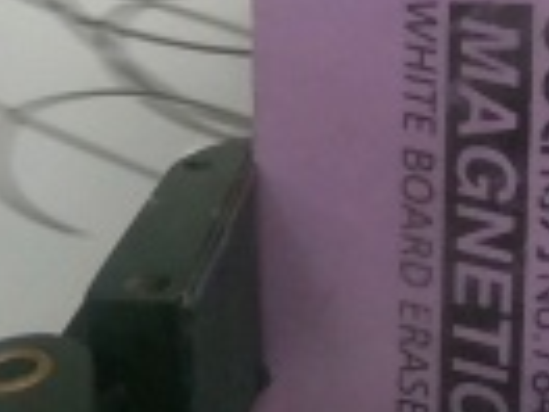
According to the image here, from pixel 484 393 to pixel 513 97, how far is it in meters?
0.031

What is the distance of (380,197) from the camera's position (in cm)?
9.2

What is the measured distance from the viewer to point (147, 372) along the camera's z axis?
0.074 metres

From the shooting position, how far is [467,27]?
8.7 cm

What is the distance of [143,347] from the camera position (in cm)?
7.3

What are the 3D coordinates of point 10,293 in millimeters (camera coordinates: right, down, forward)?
(-41, 14, 151)

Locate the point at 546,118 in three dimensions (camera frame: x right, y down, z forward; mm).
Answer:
(27, -9, 87)

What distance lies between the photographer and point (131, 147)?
144 mm

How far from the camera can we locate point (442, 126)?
90mm

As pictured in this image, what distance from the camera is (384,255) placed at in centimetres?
9.3

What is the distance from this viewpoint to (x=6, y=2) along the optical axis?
0.502 ft

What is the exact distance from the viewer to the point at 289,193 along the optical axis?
3.74 inches

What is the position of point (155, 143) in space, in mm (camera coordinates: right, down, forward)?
(-18, -10, 143)
